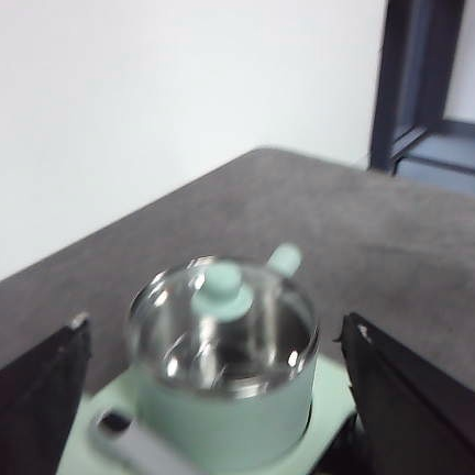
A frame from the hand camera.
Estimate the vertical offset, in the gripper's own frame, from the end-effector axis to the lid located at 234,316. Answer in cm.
down: 14
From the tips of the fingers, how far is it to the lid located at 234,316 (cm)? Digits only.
27
